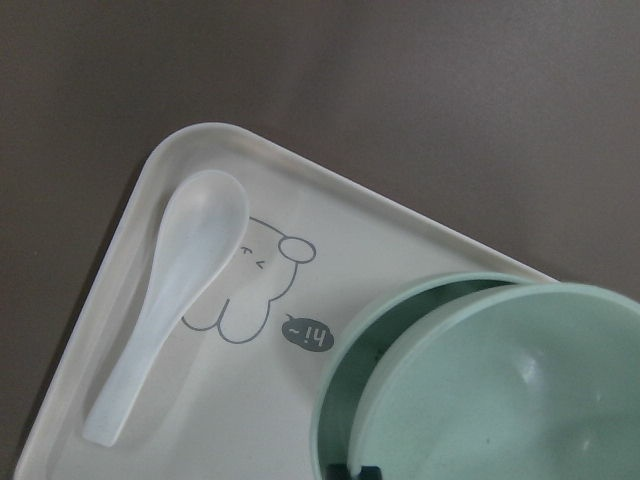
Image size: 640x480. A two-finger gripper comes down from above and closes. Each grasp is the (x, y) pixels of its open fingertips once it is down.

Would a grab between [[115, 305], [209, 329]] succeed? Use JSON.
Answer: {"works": true}

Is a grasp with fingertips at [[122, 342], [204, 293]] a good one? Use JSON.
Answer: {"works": false, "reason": "too_narrow"}

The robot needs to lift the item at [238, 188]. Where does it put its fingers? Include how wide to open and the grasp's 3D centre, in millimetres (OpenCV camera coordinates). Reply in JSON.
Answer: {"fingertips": [[122, 292], [208, 325]], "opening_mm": 43, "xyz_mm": [-74, 32, 223]}

